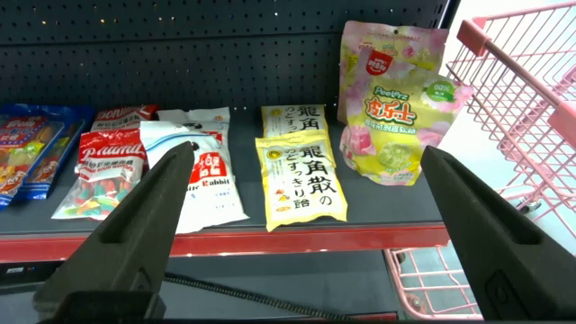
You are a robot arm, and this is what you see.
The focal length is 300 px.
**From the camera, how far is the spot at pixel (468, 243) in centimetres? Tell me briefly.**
9.6 centimetres, roughly.

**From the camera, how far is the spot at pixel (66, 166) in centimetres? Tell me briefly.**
51.1 centimetres, roughly.

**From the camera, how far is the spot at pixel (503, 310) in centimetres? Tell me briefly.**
8.0 centimetres, roughly.

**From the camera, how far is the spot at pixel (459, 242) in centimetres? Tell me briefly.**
10.2 centimetres, roughly.

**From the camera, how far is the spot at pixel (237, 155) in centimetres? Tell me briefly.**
52.5 centimetres, roughly.

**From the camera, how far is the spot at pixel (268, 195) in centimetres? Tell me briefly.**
44.8 centimetres, roughly.

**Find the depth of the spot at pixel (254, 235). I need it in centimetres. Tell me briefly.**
About 42.3 centimetres.

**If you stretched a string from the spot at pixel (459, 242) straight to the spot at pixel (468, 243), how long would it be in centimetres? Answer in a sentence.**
My estimate is 0.6 centimetres.

